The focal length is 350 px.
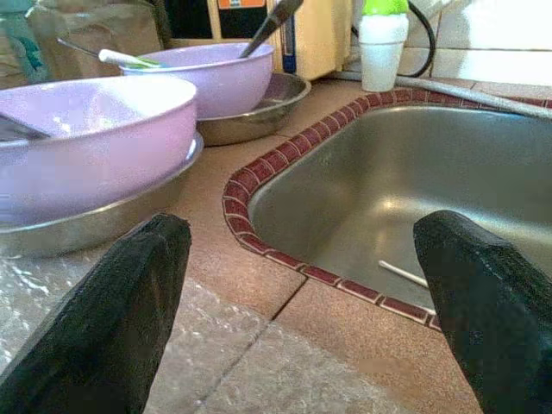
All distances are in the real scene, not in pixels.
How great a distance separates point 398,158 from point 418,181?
0.042 meters

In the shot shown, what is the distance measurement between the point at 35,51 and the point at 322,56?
45.9cm

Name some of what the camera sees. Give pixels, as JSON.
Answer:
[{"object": "bowls", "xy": [95, 130]}]

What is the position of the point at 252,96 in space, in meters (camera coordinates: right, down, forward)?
(-0.022, -0.097, 0.315)

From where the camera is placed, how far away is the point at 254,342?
5.10 inches

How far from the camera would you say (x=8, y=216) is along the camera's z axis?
0.159m

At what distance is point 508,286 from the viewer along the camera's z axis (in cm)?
6.4

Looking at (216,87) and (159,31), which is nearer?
(216,87)

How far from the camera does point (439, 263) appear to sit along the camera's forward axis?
8.8 centimetres

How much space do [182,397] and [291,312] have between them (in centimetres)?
5.0

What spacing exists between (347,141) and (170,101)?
200 millimetres

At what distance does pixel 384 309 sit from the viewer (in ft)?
0.463

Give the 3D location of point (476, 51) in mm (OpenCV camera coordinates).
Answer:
(247, -188, 426)

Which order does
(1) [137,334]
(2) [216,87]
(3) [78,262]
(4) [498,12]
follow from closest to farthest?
(1) [137,334], (3) [78,262], (2) [216,87], (4) [498,12]

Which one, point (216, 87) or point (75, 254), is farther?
point (216, 87)

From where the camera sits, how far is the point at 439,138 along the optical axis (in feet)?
1.328

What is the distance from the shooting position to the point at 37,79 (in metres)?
0.564

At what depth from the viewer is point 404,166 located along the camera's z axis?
0.430 m
